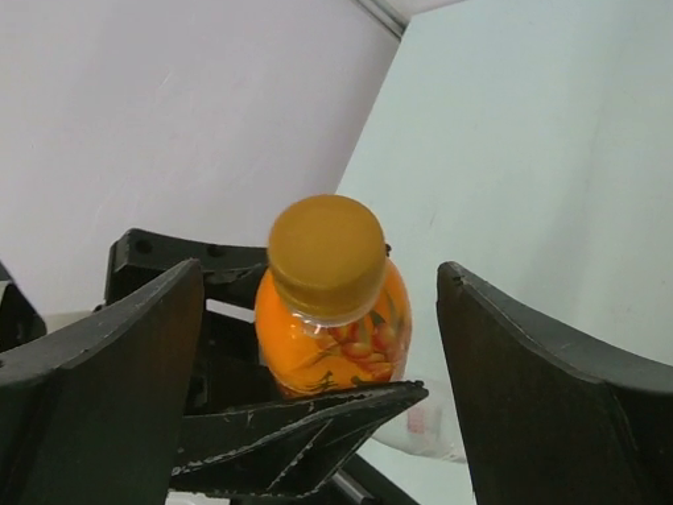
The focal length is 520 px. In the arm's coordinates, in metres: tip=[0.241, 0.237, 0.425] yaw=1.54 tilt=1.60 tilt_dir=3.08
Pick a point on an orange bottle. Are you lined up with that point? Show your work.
Orange bottle: pixel (333, 310)
Where the gripper would land if lowered vertically: (350, 290)
Error right in the picture ≈ -0.015 m
Error up in the picture ≈ 0.003 m
Picture right, in the arm's axes = (cos(yaw), sin(yaw)) = (cos(1.54), sin(1.54)) = (0.031, 1.000)
Picture up, in the arm's axes = (-sin(yaw), cos(yaw)) = (-1.000, 0.031)
Move = error right * picture right + error up * picture up = -0.015 * (0.031, 1.000) + 0.003 * (-1.000, 0.031) = (-0.003, -0.015) m
New position = tip + move = (0.241, 0.237) + (-0.003, -0.015) = (0.238, 0.222) m
Length of the move = sqrt((-0.003)^2 + (-0.015)^2) = 0.015 m
Lined up (within 0.02 m)? 0.015 < 0.02, so yes
